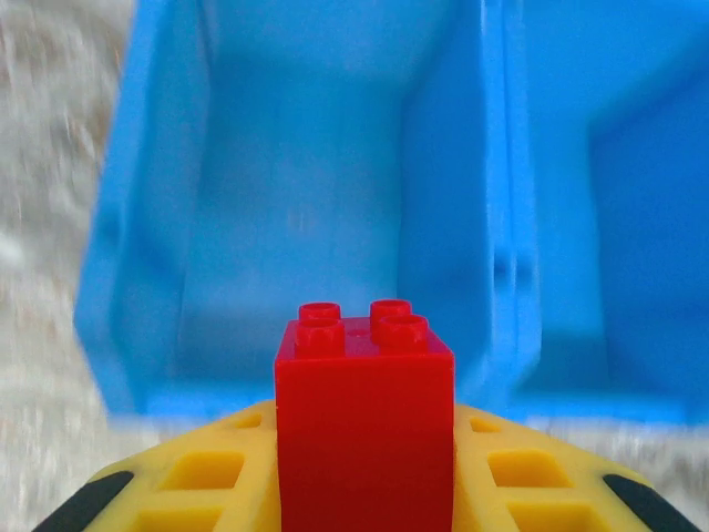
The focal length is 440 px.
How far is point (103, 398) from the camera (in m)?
0.164
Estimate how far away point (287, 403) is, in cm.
6.7
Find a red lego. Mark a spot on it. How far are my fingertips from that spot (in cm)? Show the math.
Where the fingertips would meet: pixel (366, 430), depth ≈ 9.3 cm
Red lego: pixel (366, 382), depth ≈ 6.8 cm
Forward = object depth - fingertip depth = 6.8 - 9.3 = -2.5 cm
Right of the fingertips ≈ 0.0 cm
Down from the fingertips ≈ -1.7 cm
Distance = √(forward² + right² + down²) = √((-2.5)² + 0.0² + (-1.7)²) = 3.0 cm
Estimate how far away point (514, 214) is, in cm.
17.5
